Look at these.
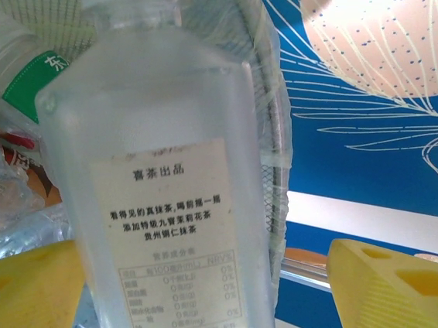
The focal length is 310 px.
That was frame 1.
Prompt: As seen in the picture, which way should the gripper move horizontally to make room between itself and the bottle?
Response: right

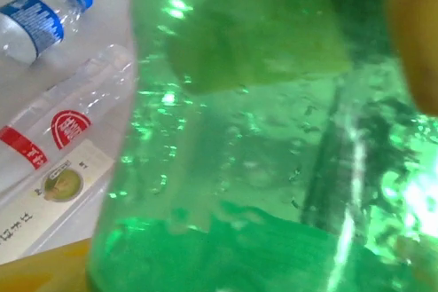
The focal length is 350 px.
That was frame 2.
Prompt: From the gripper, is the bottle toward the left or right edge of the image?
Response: left

